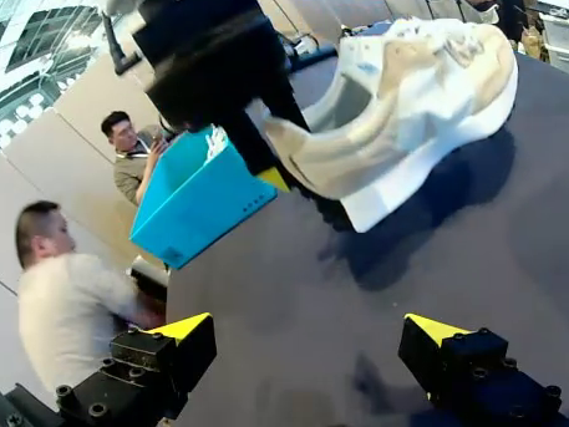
i need the depth for the surface at (360, 28)
[cm] 154.7
From this vantage point, how far off is the shoe near (413, 101)? [cm] 15.9
Length of the straight line joining the surface at (370, 157) and the shoe near (413, 101)? [cm] 5.4
Camera-wise, the surface at (326, 275) or the surface at (496, 340), which is closer? surface at (496, 340)
Measure the straight-line distance from the surface at (496, 340) to the surface at (326, 275). [cm] 28.3
In the actual world, the surface at (360, 28) is how far from the surface at (455, 37)? [cm] 190.1
